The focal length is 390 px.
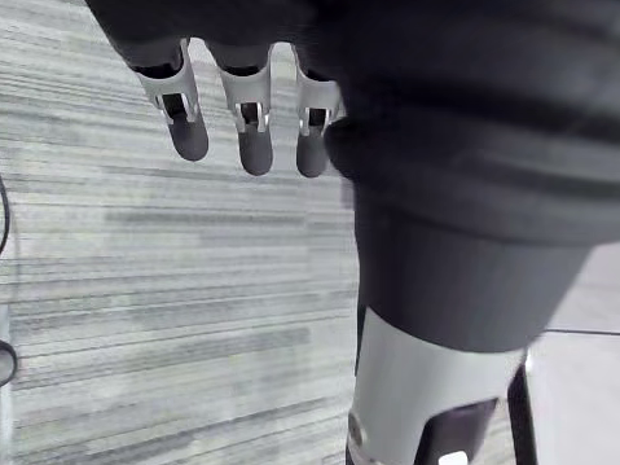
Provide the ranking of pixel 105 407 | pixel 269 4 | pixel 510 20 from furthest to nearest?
pixel 105 407
pixel 269 4
pixel 510 20

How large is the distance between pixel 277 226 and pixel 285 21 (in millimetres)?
668

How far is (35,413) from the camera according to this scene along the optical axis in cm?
53.7

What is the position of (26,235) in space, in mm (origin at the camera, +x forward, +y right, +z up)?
(549, -385, -4)

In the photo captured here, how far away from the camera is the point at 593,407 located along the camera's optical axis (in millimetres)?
823

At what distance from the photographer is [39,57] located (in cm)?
57.6

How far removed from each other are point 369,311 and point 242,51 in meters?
0.09

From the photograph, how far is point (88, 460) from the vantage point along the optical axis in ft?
1.83

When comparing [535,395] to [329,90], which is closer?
[329,90]

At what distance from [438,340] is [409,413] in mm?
18

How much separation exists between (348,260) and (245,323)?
24.8cm

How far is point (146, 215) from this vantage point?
625mm

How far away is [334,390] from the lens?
0.75m

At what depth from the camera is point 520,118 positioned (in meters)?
0.04

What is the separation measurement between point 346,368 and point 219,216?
1.256 ft

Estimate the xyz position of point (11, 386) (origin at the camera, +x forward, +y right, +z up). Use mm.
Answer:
(529, -390, -201)

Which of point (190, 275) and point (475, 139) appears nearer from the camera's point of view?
point (475, 139)

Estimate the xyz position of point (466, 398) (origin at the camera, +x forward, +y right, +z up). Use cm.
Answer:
(6.2, 2.5, -2.7)

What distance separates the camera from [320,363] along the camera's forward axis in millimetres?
742

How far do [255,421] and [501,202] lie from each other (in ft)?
2.34

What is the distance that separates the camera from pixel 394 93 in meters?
0.05

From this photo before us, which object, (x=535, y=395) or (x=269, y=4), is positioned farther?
(x=535, y=395)

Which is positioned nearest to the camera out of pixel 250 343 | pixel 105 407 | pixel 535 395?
pixel 105 407
